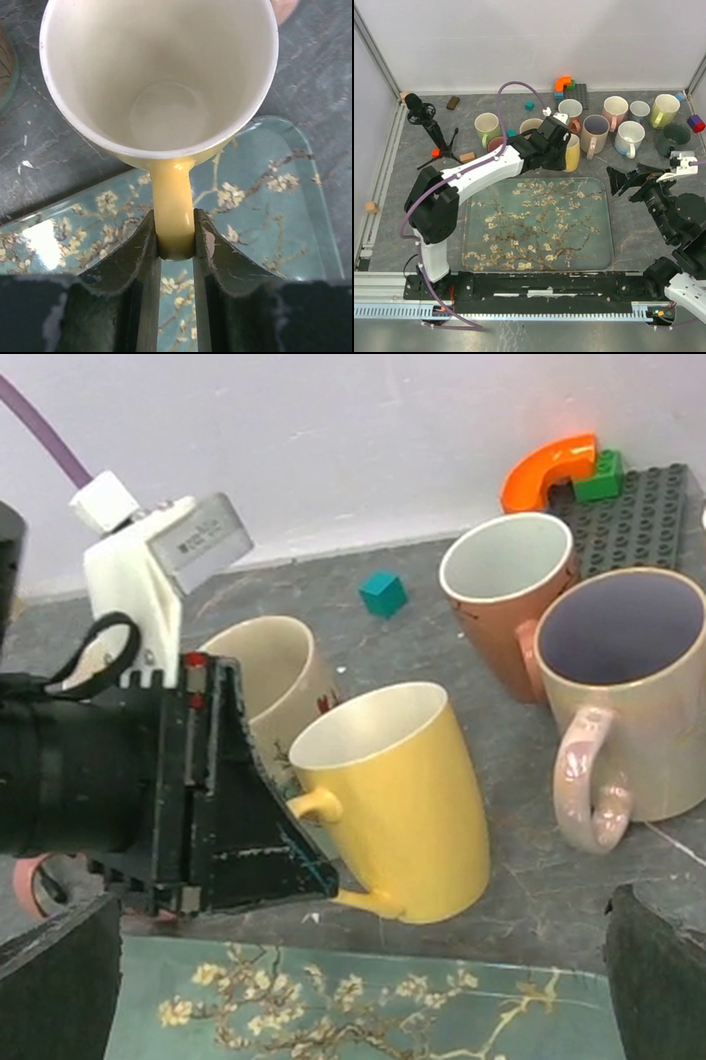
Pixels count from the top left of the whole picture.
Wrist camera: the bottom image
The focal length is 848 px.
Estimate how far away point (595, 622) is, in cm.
44.9
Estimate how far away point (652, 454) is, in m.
0.654
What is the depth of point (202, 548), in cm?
31.1
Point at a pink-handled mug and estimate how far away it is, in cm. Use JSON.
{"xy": [630, 687], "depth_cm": 39.2}
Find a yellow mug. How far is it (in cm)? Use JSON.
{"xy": [407, 798], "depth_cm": 37.3}
